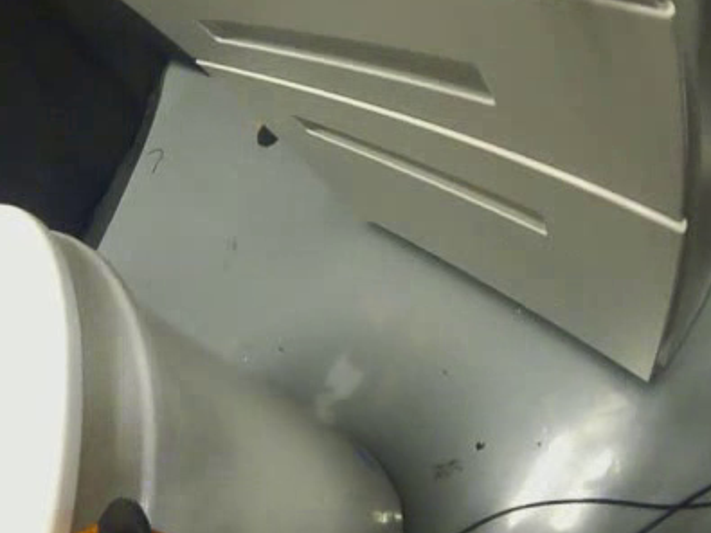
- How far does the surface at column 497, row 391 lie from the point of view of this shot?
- 529 millimetres
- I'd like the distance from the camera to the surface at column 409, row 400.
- 562 millimetres
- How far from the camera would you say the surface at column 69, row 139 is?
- 1025 millimetres
